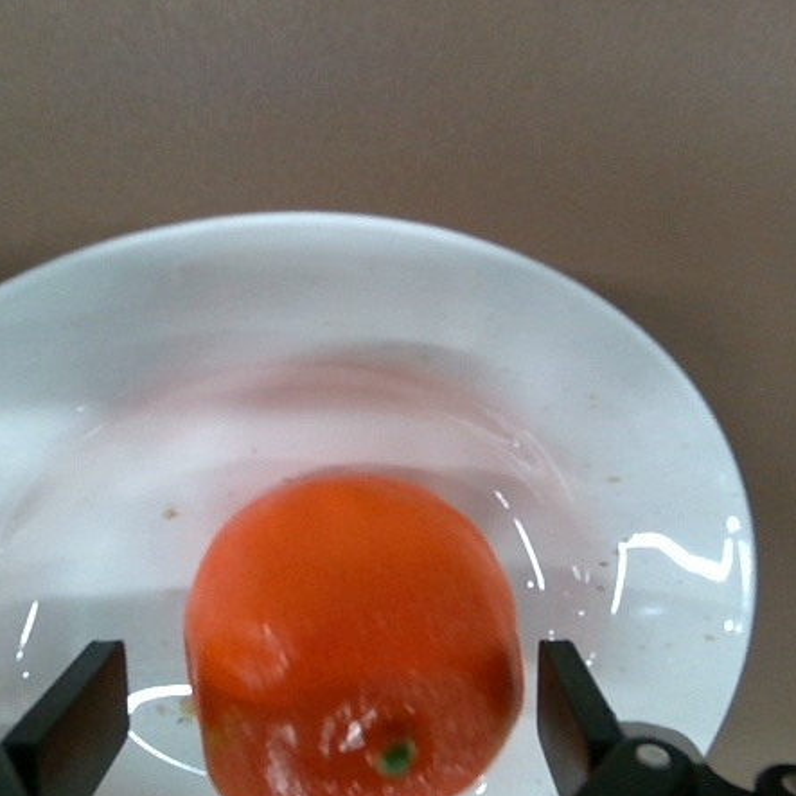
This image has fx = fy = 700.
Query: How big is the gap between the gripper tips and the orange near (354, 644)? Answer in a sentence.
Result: The distance from the fingertips to the orange near (354, 644) is 3.8 cm.
